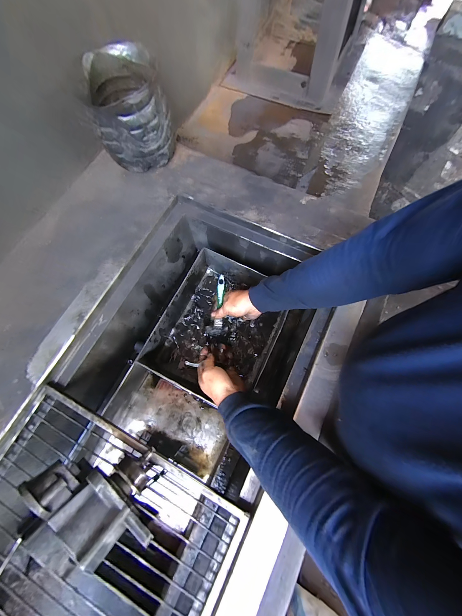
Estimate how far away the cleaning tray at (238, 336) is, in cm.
58.0
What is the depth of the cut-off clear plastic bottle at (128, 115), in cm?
49.4
